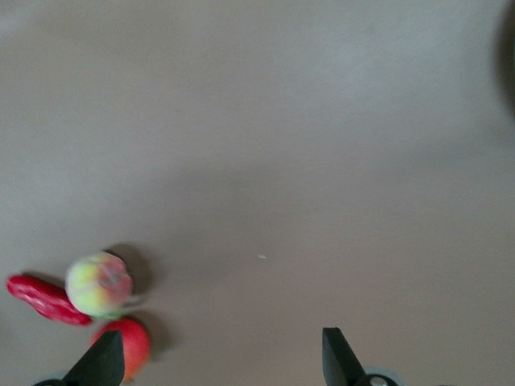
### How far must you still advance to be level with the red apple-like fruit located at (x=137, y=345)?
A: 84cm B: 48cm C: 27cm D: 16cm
C

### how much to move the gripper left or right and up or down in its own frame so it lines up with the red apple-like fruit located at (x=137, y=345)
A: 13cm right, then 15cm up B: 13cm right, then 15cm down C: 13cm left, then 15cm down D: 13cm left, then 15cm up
C

